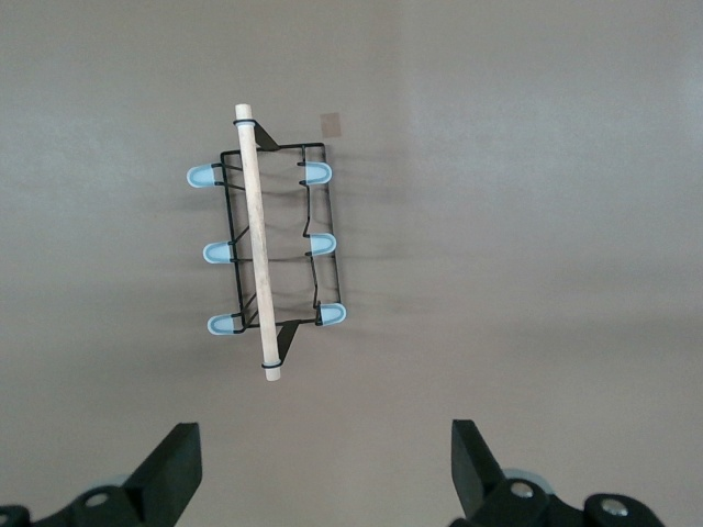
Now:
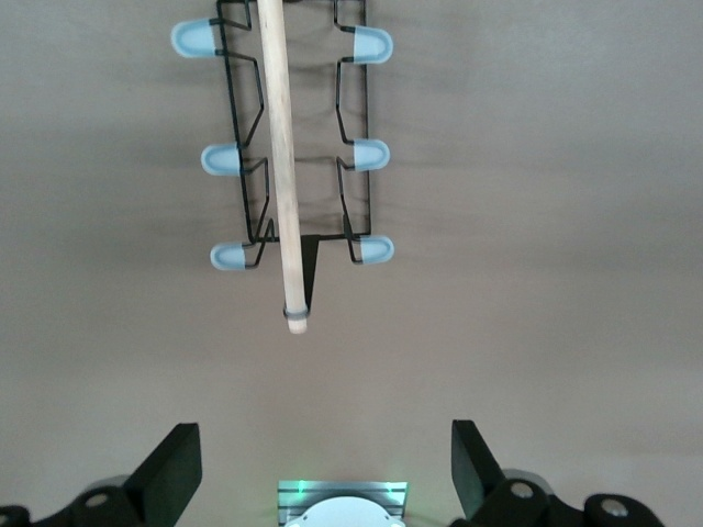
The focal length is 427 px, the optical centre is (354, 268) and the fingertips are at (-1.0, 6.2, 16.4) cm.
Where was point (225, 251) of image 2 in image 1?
[219, 321]
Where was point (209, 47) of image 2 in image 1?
[211, 180]
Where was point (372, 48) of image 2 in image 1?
[318, 174]
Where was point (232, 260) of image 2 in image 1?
[224, 328]
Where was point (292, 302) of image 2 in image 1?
[268, 356]
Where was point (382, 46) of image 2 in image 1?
[325, 172]
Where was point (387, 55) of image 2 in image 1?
[328, 177]
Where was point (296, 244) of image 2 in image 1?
[269, 308]
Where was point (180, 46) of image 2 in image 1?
[192, 181]
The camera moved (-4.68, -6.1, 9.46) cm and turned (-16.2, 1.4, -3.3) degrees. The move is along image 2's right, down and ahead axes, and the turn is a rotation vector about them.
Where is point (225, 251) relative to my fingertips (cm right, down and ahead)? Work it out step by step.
Same point in image 1: (219, 321)
Lens distortion: small
Without the rotation = (219, 321) rotated by (16.2, -1.4, 3.3) degrees = (207, 191)
Disparity in y = 191 - 251 = -60 px
Pixels from centre = 191 - 268 = -77 px
Depth = (focal length * move down - pixels from centre * move ahead) / disparity = (427 * (-6.1) - (-77) * 9.46) / (-60) = (-2604.7 - (-728.42)) / (-60) = -1876.28 / (-60) = 31.3 cm
Right of the camera = (x - centre x) * depth / focal length = (225 - 354) * 31.3 / 427 = -9.5 cm
Down from the camera = (y - centre y) * depth / focal length = (251 - 268) * 31.3 / 427 = -1.2 cm
Offset = (right, down, depth) - fingertips = (-9.5, -1.2, 31.3) - (-1.0, 6.2, 16.4) = (-8.5, -7.4, 14.9) cm
Would closing now pinch that exact spot? no
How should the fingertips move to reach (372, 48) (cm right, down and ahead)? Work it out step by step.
Same point in image 1: (318, 174)
Lens distortion: small
Without the rotation = (318, 174) rotated by (16.2, -1.4, 3.3) degrees = (313, 32)
Disparity in x = 313 - 372 = -59 px
Pixels from centre = 313 - 354 = -41 px
Depth = (focal length * move right - pixels from centre * move ahead) / disparity = (427 * (-4.68) - (-41) * 9.46) / (-59) = (-1998.36 - (-387.86)) / (-59) = -1610.5 / (-59) = 27.3 cm
Right of the camera = (x - centre x) * depth / focal length = (372 - 354) * 27.3 / 427 = 1.2 cm
Down from the camera = (y - centre y) * depth / focal length = (48 - 268) * 27.3 / 427 = -14.1 cm
Offset = (right, down, depth) - fingertips = (1.2, -14.1, 27.3) - (-1.0, 6.2, 16.4) = (2.2, -20.3, 10.9) cm
Would closing now pinch that exact spot? no
